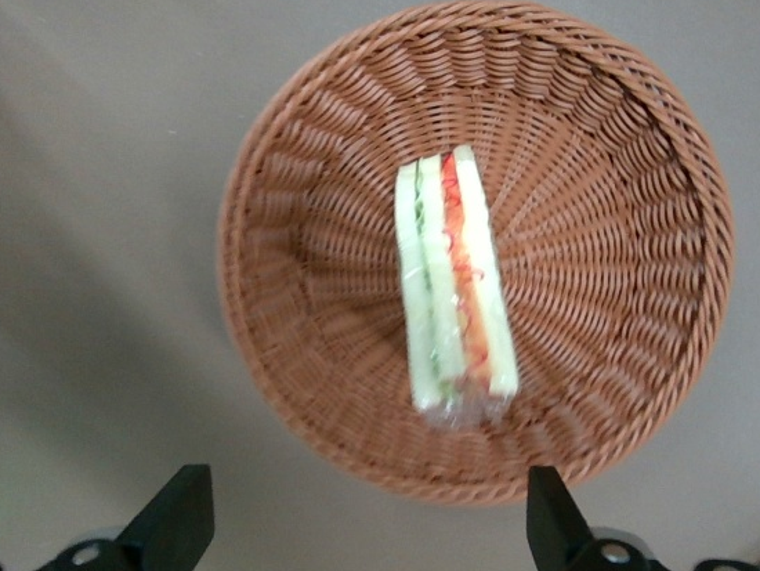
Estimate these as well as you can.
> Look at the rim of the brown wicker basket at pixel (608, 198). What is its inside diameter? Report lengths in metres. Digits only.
0.274
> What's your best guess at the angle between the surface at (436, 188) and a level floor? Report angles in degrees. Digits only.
42
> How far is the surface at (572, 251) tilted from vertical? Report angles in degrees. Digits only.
87
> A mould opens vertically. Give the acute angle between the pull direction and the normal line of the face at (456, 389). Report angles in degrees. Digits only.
18
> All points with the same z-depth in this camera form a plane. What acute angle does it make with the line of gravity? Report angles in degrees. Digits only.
76
